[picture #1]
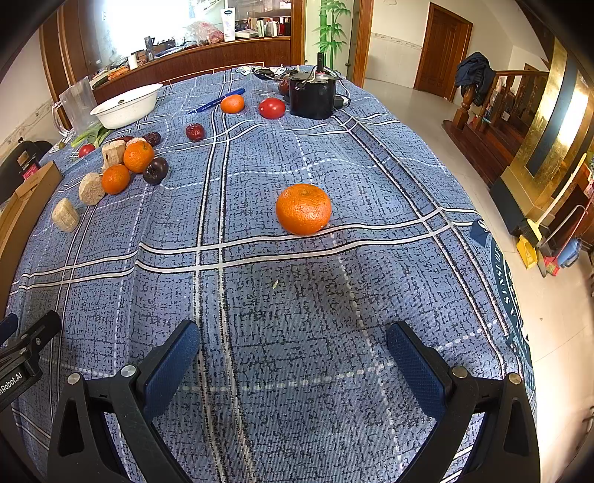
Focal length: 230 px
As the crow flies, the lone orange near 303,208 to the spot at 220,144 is 15.1 cm.
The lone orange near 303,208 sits 12.8 cm from the camera.
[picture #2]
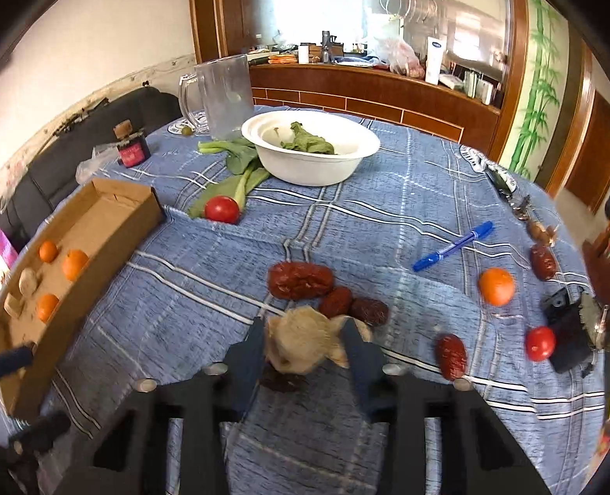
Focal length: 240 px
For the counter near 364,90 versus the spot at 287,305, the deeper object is the counter near 364,90.
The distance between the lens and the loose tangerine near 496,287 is 14.4 cm.
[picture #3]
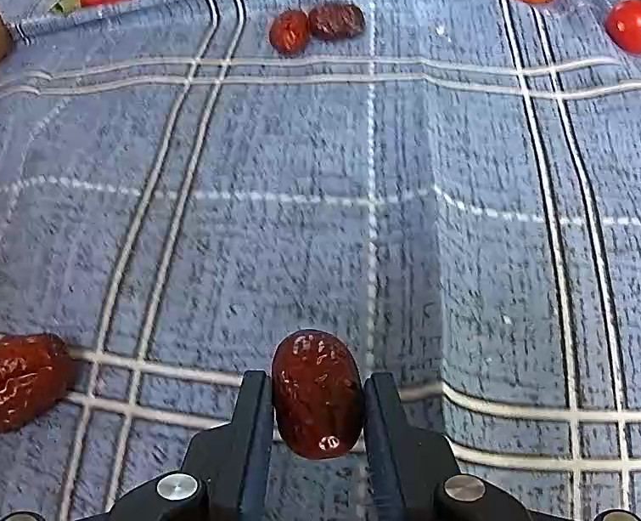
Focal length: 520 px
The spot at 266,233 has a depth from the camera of 18.0 cm.
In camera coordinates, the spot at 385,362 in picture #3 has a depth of 15.0 cm.
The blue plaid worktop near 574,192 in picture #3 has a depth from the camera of 17.5 cm.
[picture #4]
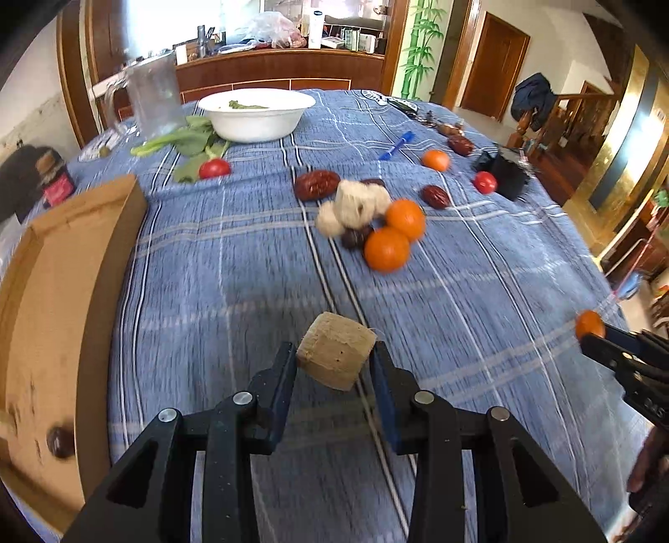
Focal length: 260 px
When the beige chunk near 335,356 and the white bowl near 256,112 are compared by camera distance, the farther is the white bowl.
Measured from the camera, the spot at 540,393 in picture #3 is 13.8 cm away.
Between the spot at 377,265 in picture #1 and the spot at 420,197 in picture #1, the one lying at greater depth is the spot at 420,197 in picture #1.
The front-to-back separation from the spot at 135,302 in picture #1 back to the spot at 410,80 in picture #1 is 277.8 cm.
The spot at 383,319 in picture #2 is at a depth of 14.4 cm.
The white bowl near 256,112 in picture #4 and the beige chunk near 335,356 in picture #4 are 25.8 cm apart.
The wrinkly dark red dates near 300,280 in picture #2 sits 15.1 cm from the camera.
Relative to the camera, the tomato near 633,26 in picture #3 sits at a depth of 20.8 cm.
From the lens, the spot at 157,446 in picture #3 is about 14.1 cm away.
